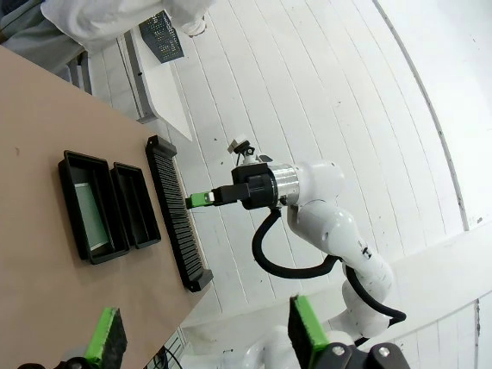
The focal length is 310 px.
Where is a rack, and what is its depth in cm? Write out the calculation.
Location: (174, 208)
Edges: (155, 136), (200, 290)
Apparent size = √((200 − 155)² + (290 − 136)²) = 160 px
Real size ≈ 47.5 cm
Distance = focal length × real size / apparent size = 310 × 47.5 / 160 = 92.0 cm
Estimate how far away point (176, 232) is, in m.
0.901
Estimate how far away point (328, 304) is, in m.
1.866
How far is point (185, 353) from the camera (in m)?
1.054
